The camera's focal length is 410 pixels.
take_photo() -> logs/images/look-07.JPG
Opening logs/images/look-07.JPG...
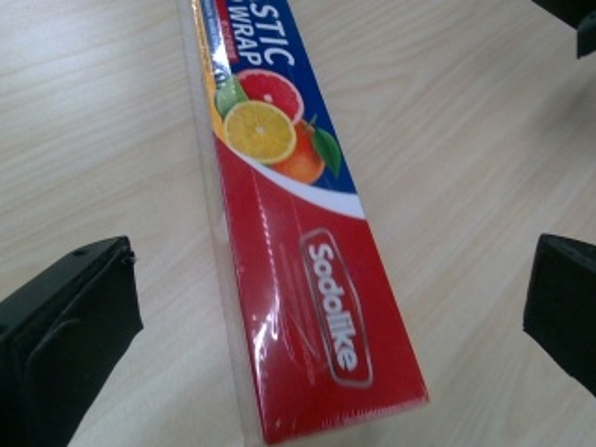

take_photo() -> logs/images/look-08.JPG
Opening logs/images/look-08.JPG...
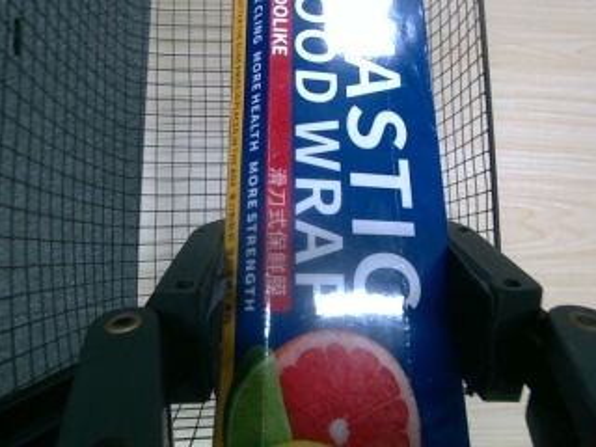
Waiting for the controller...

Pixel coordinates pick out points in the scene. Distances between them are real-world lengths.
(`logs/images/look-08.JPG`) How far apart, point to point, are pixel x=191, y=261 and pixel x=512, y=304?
2.4 in
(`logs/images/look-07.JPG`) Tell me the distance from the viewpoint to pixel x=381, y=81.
10.8 in
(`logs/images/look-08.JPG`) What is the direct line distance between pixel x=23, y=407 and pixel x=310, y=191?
2.5 in
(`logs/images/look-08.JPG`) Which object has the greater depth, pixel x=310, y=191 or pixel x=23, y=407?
Pixel x=310, y=191
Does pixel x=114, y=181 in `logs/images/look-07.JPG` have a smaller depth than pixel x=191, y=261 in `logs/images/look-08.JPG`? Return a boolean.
False
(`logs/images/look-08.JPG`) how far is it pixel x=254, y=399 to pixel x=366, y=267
1.3 in
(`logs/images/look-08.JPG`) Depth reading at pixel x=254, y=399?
2.9 in
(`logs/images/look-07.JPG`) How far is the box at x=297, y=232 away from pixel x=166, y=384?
3.2 in
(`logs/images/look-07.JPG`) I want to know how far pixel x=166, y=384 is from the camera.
6.2 in
